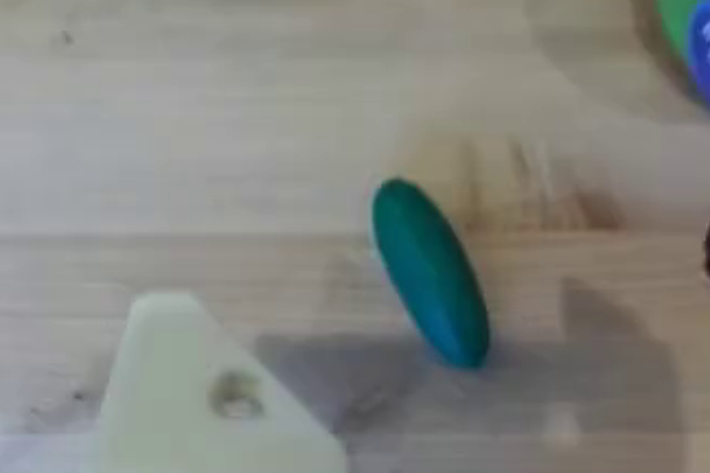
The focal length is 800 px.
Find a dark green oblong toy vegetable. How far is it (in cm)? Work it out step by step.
Pixel: (417, 241)
Opposite edges: (386, 182), (478, 366)
Span in pixels = √((478 - 386)² + (366 - 182)²) = 206 px
True span ≈ 8.9 cm
Distance = focal length · true span / span in pixels = 800 · 8.9 / 206 = 34.6 cm
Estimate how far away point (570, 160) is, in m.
0.380
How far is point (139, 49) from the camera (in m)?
0.401
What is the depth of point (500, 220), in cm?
37.3
